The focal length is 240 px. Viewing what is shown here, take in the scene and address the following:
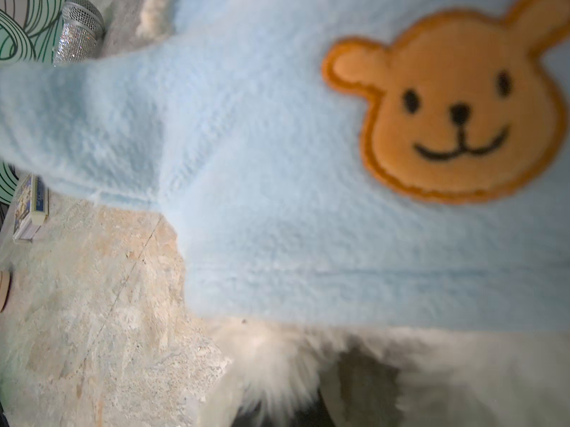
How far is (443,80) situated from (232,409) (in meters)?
0.093

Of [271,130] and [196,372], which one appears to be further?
[196,372]

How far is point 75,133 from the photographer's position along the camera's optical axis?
0.218ft

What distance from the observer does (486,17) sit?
0.053 m

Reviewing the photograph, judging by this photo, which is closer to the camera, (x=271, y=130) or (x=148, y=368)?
(x=271, y=130)

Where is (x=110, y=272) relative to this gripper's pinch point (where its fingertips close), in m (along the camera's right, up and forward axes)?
(-0.167, -0.004, 0.137)

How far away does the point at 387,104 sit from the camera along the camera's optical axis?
0.182ft

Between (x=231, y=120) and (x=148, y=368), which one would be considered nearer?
(x=231, y=120)

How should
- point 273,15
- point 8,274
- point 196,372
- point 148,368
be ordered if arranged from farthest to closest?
point 8,274, point 148,368, point 196,372, point 273,15

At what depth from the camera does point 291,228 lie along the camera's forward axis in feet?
0.198

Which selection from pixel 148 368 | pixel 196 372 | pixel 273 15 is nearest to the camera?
pixel 273 15

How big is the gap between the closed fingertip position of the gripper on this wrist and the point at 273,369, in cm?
2.7

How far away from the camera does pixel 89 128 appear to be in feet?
0.220

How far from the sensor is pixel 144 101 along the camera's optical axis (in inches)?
2.71

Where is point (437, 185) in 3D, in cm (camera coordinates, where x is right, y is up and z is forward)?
(3.5, 0.6, 5.6)

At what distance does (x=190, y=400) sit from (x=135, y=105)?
0.168 meters

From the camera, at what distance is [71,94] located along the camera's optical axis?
0.226ft

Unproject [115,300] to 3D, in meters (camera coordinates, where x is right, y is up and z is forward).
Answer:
(-0.156, -0.075, 0.219)

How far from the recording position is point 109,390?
198mm

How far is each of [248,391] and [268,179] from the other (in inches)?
2.10

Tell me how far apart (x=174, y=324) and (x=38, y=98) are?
6.02 inches

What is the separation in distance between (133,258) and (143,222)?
0.103 feet

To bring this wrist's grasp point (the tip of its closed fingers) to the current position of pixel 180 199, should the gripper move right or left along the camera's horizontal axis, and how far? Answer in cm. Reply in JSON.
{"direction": "left", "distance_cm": 3.0}

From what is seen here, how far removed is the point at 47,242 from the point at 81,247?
0.339ft

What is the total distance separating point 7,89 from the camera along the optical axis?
0.068 metres

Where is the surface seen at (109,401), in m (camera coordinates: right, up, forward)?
(-0.143, -0.144, 0.195)

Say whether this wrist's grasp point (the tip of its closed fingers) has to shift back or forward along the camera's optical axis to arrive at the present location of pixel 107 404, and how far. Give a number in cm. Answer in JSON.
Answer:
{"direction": "forward", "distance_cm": 10.1}
